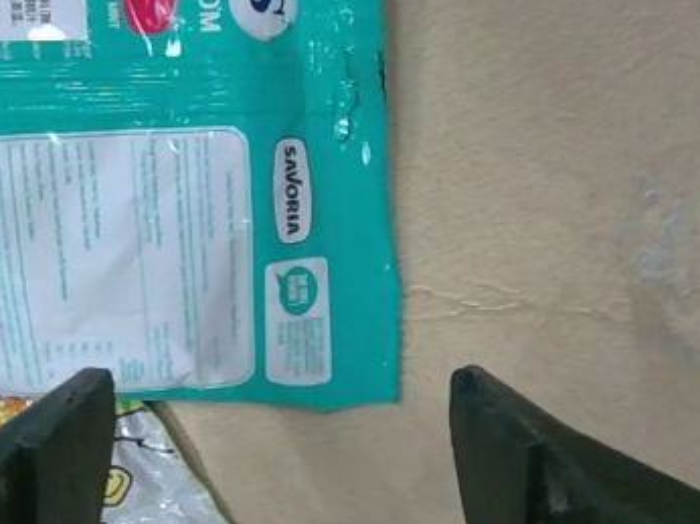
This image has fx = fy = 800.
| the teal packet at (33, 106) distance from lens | 15.0 centimetres |
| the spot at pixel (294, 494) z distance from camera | 19.2 centimetres |
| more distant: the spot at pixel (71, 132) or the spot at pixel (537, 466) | the spot at pixel (71, 132) |
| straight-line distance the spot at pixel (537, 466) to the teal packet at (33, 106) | 11.3 centimetres |
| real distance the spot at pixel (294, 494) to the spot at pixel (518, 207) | 8.6 centimetres |
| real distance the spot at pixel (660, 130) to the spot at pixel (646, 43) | 1.8 centimetres |
